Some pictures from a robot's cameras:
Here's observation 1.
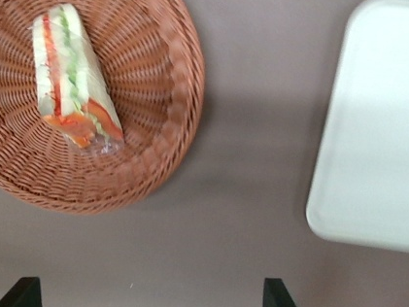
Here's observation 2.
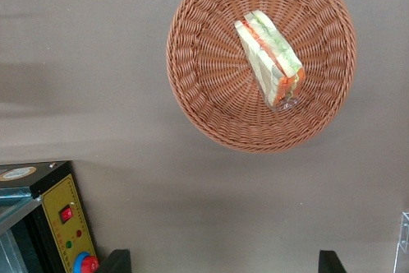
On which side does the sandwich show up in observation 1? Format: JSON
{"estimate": "left"}

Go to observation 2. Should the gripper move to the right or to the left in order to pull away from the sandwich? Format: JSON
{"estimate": "left"}

